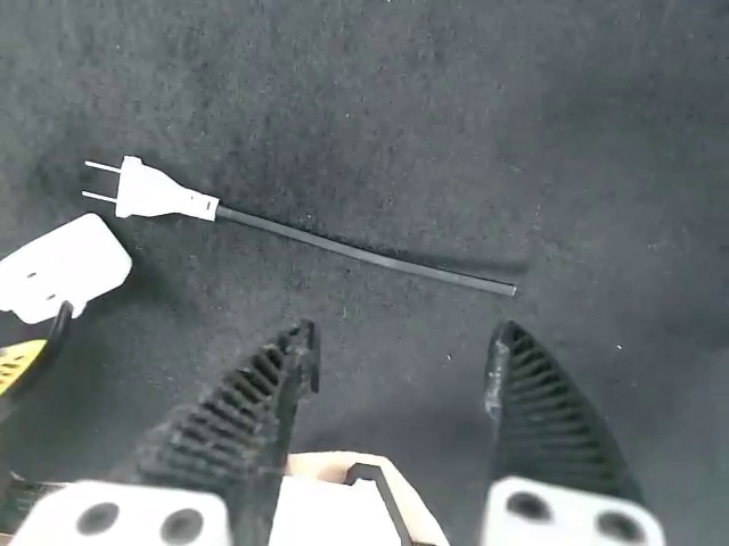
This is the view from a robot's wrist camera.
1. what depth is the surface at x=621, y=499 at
0.076 m
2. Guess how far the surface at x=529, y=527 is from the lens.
0.072 m
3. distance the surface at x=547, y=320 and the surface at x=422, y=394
0.070 m
